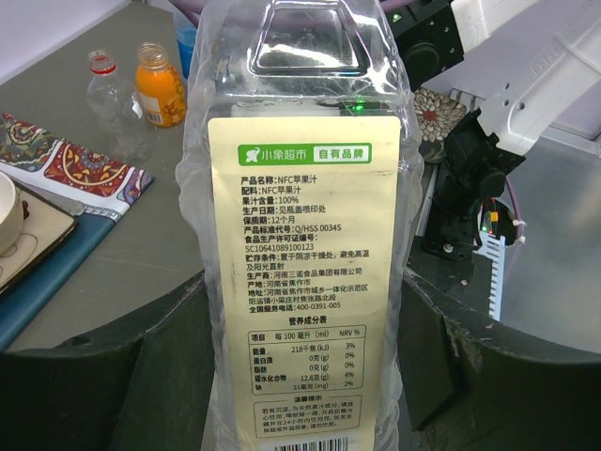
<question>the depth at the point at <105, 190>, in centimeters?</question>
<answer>49.5</answer>
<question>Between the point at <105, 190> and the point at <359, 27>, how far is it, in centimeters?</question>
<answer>48.5</answer>
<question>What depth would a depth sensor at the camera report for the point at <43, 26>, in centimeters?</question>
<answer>66.3</answer>
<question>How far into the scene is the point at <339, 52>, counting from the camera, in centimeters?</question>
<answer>10.2</answer>
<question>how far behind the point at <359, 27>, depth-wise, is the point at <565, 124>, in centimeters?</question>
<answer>59.9</answer>
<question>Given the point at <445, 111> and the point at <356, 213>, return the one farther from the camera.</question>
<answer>point at <445, 111></answer>
